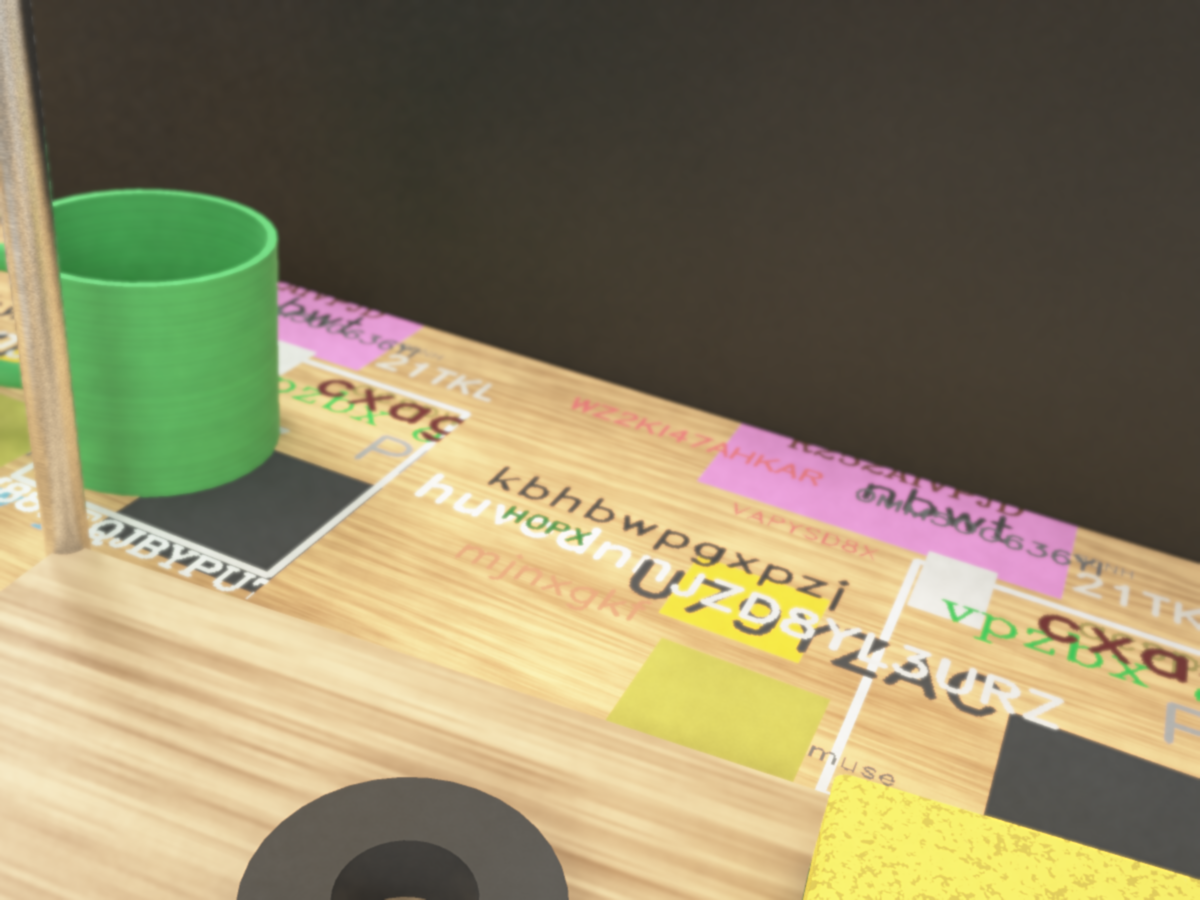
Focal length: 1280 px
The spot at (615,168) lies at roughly 516 millimetres from the camera.
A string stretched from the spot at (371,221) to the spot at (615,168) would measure 125 millimetres.
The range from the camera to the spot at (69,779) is 320 millimetres.
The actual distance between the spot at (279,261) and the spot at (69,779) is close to 336 millimetres.
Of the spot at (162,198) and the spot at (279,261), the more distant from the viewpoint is the spot at (279,261).
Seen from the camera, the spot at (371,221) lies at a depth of 577 millimetres.
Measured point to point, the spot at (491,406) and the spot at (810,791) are 239 millimetres apart.
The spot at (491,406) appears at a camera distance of 531 millimetres.
